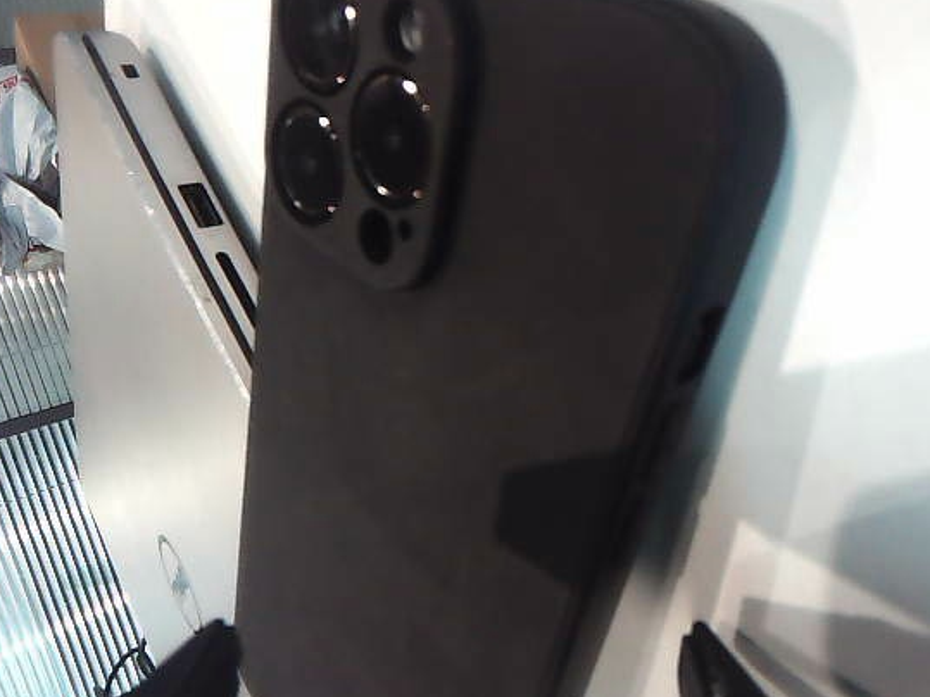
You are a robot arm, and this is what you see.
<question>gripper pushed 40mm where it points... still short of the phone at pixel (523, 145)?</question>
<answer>No.</answer>
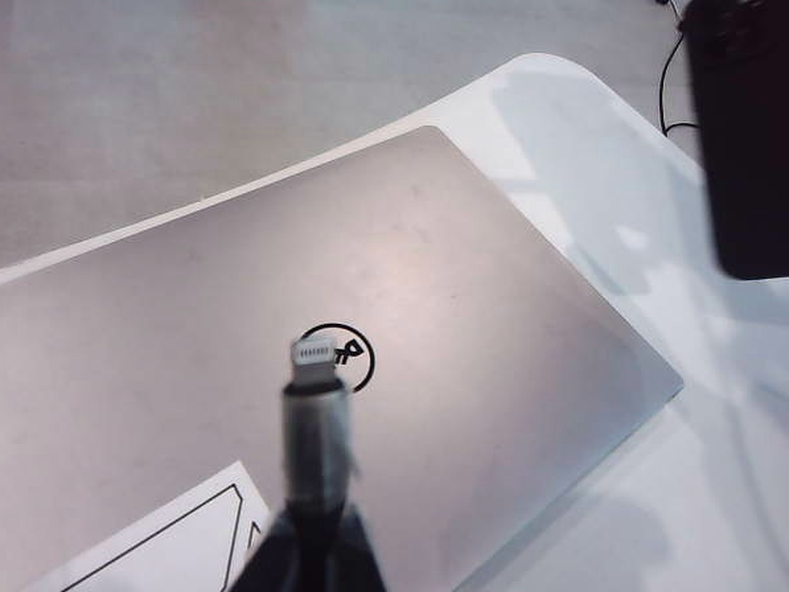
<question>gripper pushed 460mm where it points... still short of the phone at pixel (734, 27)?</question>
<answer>No.</answer>
